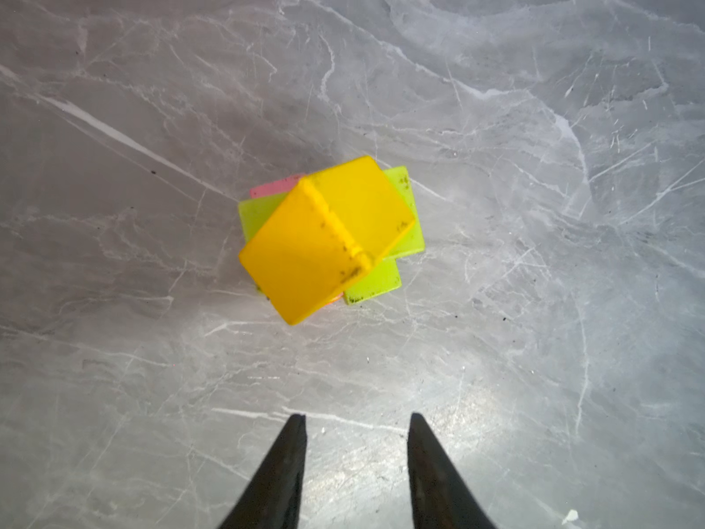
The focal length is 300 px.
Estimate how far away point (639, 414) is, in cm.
22.1
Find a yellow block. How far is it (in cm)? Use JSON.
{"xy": [342, 218], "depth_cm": 7.7}
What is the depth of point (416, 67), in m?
0.208
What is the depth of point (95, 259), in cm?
17.3
